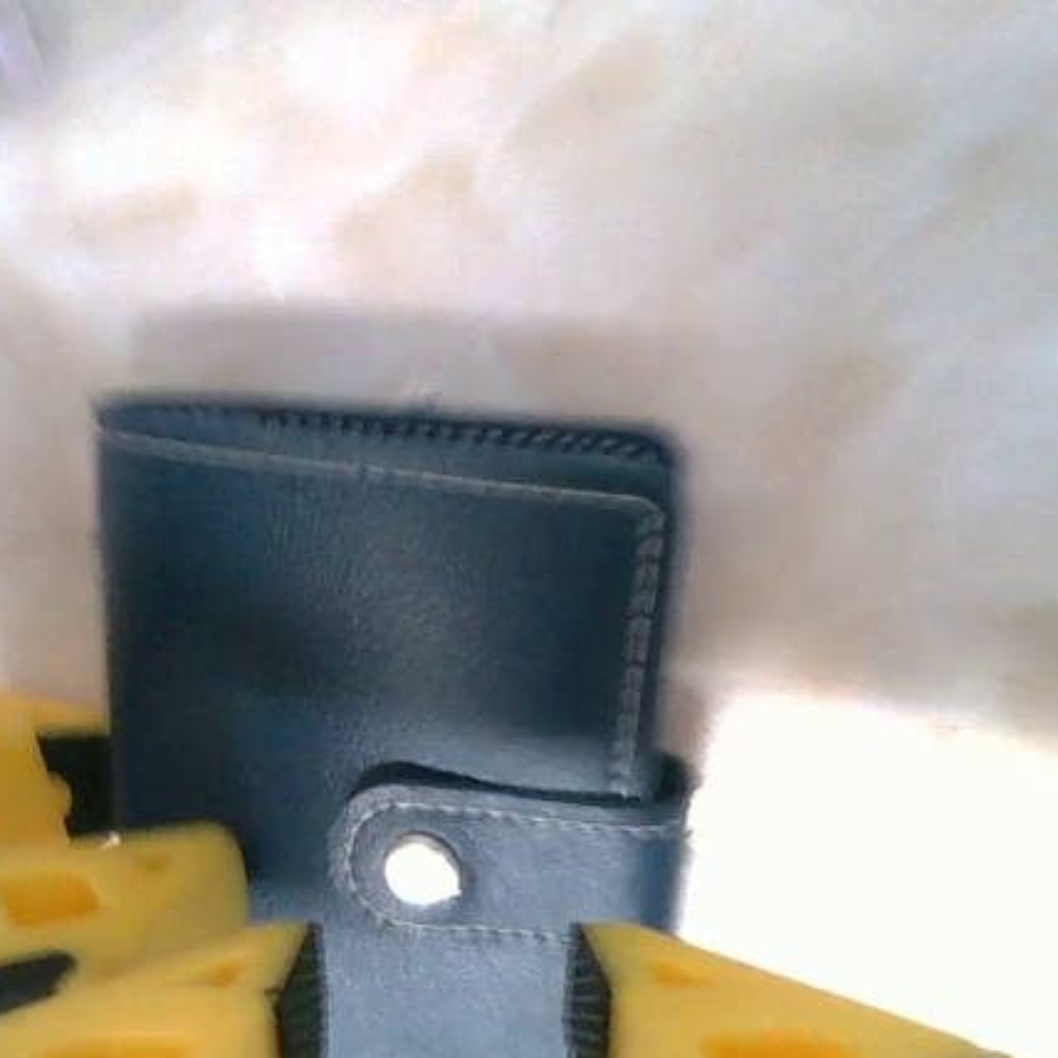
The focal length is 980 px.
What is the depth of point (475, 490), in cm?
11.2
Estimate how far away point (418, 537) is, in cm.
11.6
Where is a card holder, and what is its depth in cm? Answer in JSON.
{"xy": [384, 619], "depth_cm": 11.9}
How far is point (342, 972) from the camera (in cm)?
13.4
